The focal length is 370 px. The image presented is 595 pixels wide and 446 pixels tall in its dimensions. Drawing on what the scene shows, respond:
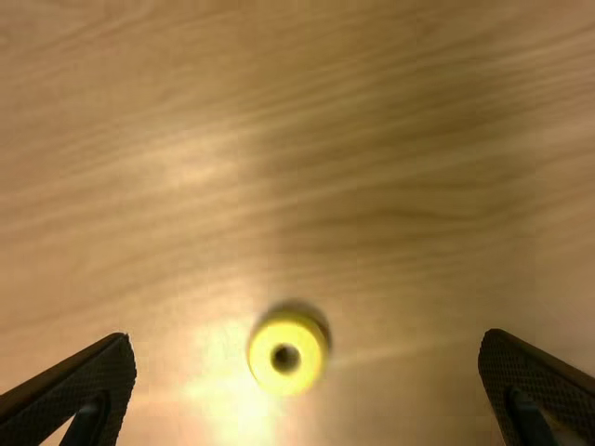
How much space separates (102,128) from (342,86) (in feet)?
0.52

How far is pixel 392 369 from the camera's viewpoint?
0.23 meters

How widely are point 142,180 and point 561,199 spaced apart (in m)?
0.27

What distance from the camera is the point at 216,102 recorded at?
0.23m

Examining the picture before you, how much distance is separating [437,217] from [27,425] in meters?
0.22

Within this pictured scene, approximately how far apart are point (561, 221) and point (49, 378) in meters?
0.26

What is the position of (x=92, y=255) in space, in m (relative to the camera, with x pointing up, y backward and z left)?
(-0.022, -0.235, 0.136)

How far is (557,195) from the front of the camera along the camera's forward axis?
0.23 m

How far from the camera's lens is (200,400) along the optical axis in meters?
0.23

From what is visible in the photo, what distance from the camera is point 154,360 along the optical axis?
233mm

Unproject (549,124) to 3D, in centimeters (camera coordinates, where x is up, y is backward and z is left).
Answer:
(6.1, -22.6, -15.7)

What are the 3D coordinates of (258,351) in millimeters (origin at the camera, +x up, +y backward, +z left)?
(-76, -211, 24)

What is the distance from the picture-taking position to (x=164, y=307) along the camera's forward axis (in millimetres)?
233

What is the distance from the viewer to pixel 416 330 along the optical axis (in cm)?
22.7

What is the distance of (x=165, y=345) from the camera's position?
233mm

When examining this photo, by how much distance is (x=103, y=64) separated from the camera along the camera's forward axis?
0.24m

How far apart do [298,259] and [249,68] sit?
0.417 feet

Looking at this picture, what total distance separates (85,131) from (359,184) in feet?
0.60
